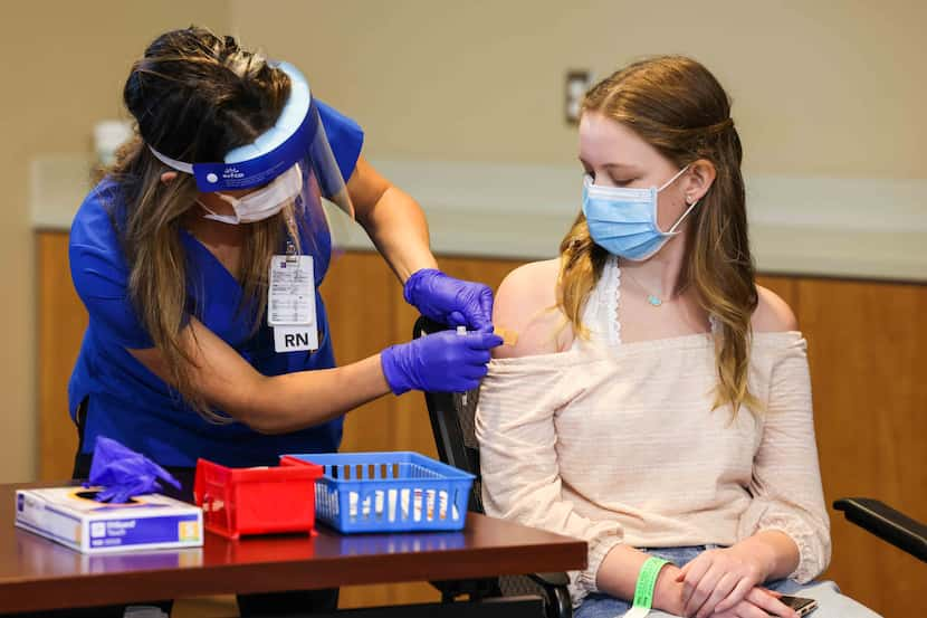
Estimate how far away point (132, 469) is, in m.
2.77
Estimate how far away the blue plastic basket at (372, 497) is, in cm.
272.7
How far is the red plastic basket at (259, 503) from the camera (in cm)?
270.1
